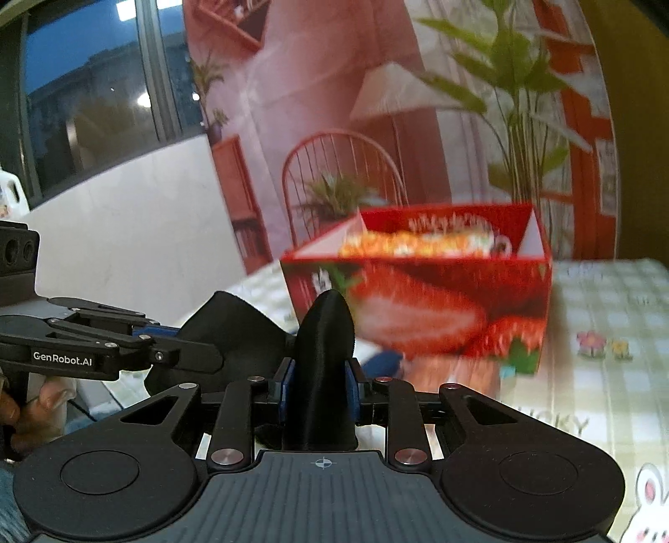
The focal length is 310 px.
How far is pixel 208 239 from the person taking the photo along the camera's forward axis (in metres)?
1.31

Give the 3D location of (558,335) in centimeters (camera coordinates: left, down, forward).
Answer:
(-30.0, 5.5, 29.9)

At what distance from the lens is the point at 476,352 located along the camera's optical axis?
0.29 m

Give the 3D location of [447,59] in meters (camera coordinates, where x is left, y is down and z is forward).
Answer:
(-0.278, -0.499, 0.485)

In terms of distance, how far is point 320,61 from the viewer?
66.7 centimetres

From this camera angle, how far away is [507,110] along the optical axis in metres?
0.47

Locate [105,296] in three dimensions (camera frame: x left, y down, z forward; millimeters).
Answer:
(921, 22, 1129)

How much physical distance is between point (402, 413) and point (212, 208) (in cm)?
136.0

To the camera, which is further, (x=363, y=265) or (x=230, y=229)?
(x=230, y=229)

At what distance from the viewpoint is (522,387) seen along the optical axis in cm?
25.6

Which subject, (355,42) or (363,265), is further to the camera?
(355,42)

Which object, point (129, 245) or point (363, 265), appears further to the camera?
point (129, 245)

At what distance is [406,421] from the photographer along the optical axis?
0.232ft

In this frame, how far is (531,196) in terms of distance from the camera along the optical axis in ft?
1.70

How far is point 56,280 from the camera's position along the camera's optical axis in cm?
100.2

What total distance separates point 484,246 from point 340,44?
0.65 m

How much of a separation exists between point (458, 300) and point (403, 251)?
130 millimetres

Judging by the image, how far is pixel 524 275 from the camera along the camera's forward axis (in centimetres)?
22.7

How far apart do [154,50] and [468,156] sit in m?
1.57

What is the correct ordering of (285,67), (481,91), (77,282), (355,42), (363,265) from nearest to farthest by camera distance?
(363,265) < (481,91) < (355,42) < (285,67) < (77,282)

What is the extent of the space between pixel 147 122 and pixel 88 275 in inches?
30.66

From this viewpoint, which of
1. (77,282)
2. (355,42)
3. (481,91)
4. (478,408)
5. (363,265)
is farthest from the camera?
(77,282)

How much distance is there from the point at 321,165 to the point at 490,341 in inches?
28.04
